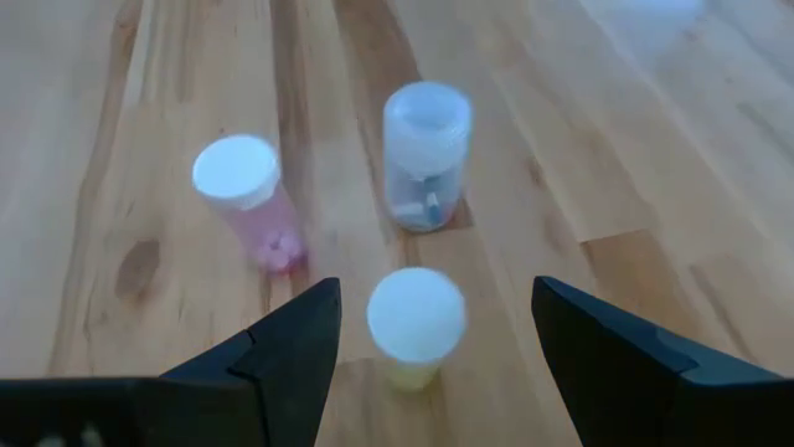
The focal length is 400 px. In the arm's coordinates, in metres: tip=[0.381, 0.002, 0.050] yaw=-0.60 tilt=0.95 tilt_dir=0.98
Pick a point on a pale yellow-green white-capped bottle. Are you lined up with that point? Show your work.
Pale yellow-green white-capped bottle: pixel (414, 325)
Spot straight below the gripper: (438, 328)
Error right in the image ≈ -0.008 m
Error up in the image ≈ 0.001 m
Image right, in the arm's axes = (cos(yaw), sin(yaw)) = (cos(-0.60), sin(-0.60)) = (0.825, -0.565)
Image up, in the arm's axes = (-sin(yaw), cos(yaw)) = (0.565, 0.825)
Move = error right × image right + error up × image up = -0.008 × (0.825, -0.565) + 0.001 × (0.565, 0.825) = (-0.006, 0.005) m
Target = tip + move = (0.381, 0.002) + (-0.006, 0.005) = (0.375, 0.007) m
Distance to move = √((-0.006)² + 0.005²) = 0.008 m
Lined up (within 0.02 m)? 0.008 < 0.02, so yes
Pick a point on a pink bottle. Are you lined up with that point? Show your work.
Pink bottle: pixel (247, 198)
Spot straight below the gripper: (438, 328)
Error right in the image ≈ -0.060 m
Error up in the image ≈ 0.031 m
Image right, in the arm's axes = (cos(yaw), sin(yaw)) = (cos(-0.60), sin(-0.60)) = (0.825, -0.565)
Image up, in the arm's axes = (-sin(yaw), cos(yaw)) = (0.565, 0.825)
Move = error right × image right + error up × image up = -0.060 × (0.825, -0.565) + 0.031 × (0.565, 0.825) = (-0.032, 0.059) m
Target = tip + move = (0.381, 0.002) + (-0.032, 0.059) = (0.349, 0.061) m
Distance to move = √((-0.032)² + 0.059²) = 0.067 m
Lined up (within 0.02 m)? 0.067 ≥ 0.02, so no
